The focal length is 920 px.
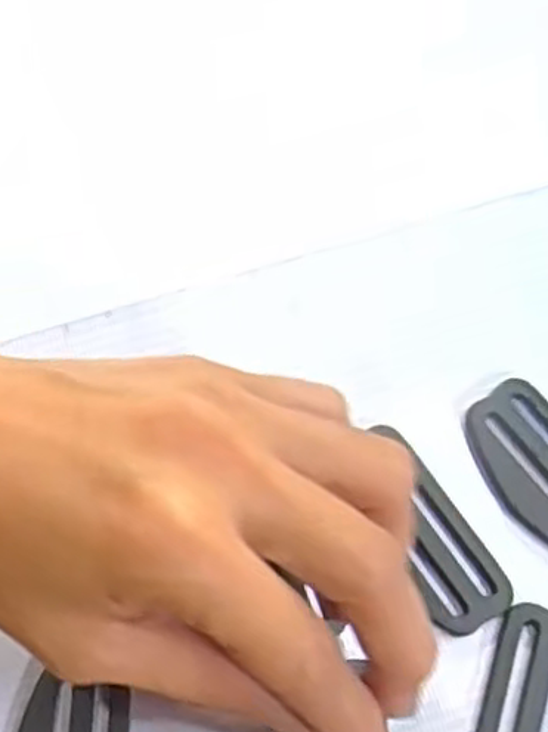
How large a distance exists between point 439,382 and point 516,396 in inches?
0.85

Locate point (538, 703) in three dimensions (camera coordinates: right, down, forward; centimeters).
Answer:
(6.8, 8.8, 24.2)

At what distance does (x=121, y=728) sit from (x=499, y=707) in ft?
0.321

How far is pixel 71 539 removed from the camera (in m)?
0.171

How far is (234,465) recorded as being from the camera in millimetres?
178

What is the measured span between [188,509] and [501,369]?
0.461 ft

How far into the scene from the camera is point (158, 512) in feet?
0.545

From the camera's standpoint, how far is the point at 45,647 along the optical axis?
184 mm

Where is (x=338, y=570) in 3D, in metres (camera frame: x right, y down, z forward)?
(0.013, 0.041, 0.183)

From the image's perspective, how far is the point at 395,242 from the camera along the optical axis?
288 mm

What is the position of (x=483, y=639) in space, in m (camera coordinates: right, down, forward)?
(0.055, 0.073, 0.247)

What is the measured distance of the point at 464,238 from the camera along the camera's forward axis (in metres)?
0.293

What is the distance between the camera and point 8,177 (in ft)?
1.161

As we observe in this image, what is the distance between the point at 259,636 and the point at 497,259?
16.0 cm

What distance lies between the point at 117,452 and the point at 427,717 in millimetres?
120

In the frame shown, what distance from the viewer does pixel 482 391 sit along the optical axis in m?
0.275

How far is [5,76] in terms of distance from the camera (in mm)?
351
